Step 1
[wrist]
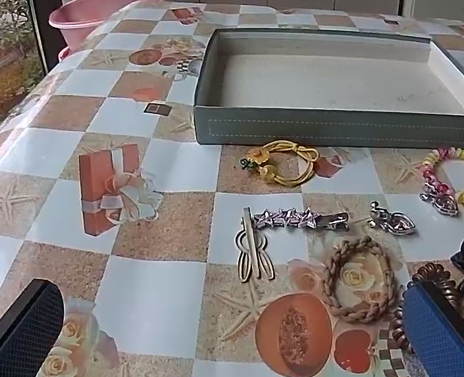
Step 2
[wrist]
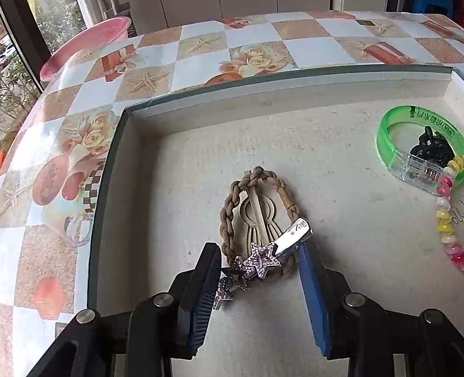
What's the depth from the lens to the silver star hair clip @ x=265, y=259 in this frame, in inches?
I'd say 5.0 inches.
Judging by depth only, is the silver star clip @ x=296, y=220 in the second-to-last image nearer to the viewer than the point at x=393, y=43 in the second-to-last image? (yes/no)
yes
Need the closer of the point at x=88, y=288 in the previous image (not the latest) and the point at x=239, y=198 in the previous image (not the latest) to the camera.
That's the point at x=88, y=288 in the previous image (not the latest).
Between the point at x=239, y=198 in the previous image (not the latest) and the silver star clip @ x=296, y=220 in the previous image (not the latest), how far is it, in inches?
Approximately 1.9 inches.
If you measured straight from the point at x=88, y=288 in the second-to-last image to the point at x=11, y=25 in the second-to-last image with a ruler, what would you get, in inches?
Looks like 46.1 inches.
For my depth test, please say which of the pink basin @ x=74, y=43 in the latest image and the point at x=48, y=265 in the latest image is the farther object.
It's the pink basin @ x=74, y=43 in the latest image.
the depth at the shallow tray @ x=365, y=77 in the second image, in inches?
Its depth is about 6.9 inches.
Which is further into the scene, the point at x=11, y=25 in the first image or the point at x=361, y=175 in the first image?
It's the point at x=11, y=25 in the first image.
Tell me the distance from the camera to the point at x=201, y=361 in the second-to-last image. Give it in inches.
Estimated at 7.8 inches.
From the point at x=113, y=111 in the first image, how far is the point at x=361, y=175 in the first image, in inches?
Close to 9.4 inches.
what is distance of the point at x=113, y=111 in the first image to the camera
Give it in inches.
The depth is 15.0 inches.
